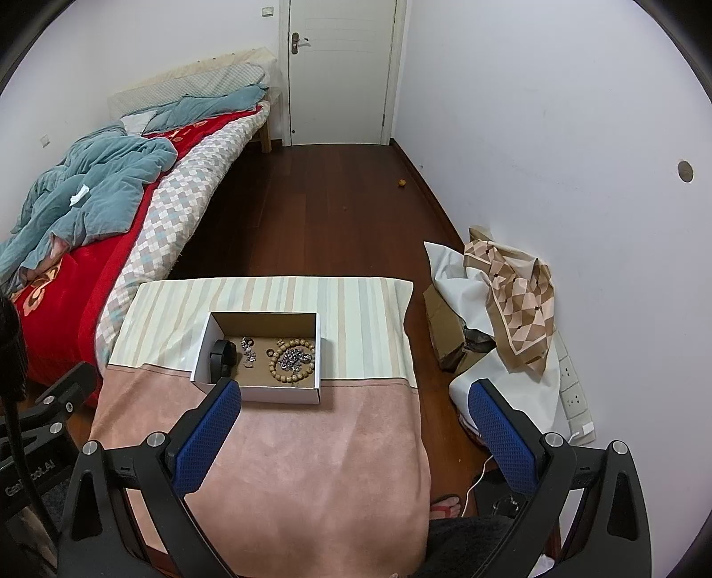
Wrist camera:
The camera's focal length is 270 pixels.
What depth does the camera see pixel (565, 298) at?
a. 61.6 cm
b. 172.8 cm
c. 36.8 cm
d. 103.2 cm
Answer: a
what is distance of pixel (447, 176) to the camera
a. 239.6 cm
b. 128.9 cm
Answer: b
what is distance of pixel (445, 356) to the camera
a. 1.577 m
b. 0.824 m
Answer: b
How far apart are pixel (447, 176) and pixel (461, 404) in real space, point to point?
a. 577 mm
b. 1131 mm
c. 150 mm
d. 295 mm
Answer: b
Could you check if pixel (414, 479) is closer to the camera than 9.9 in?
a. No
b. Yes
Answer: a
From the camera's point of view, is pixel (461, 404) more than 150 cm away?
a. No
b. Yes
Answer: a
